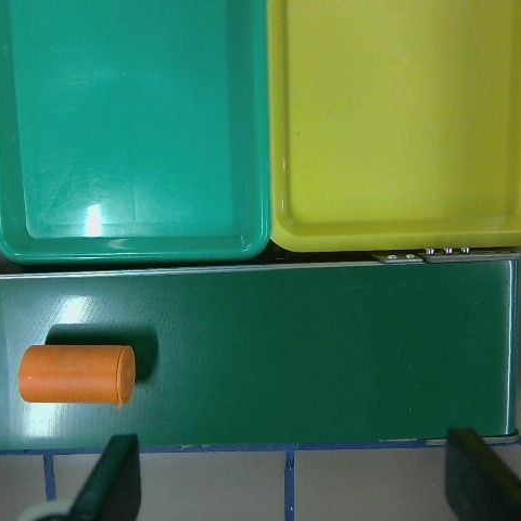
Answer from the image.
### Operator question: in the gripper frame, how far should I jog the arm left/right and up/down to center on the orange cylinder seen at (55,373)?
Move 16.9 centimeters to the left and 5.9 centimeters down.

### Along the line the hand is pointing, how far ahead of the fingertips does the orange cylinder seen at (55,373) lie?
That'd be 23.6 centimeters.

